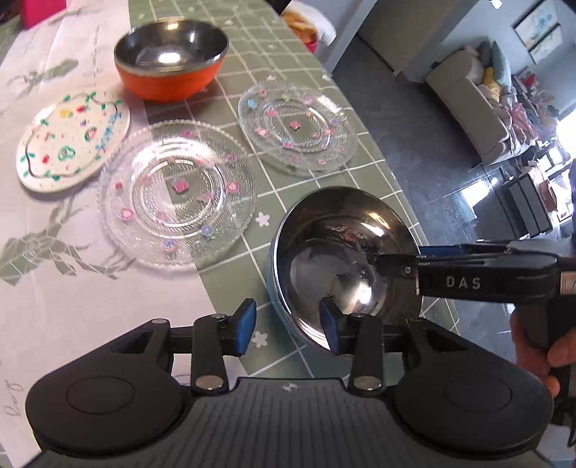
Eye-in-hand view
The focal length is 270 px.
farther from lens, the orange steel-lined bowl @ (169, 83) or the spot at (278, 461) - the orange steel-lined bowl @ (169, 83)
the white painted plate @ (72, 140) → the spot at (179, 36) length - 0.174 meters
foreground pick, the spot at (179, 36) vs the white painted plate @ (72, 140) - the white painted plate @ (72, 140)
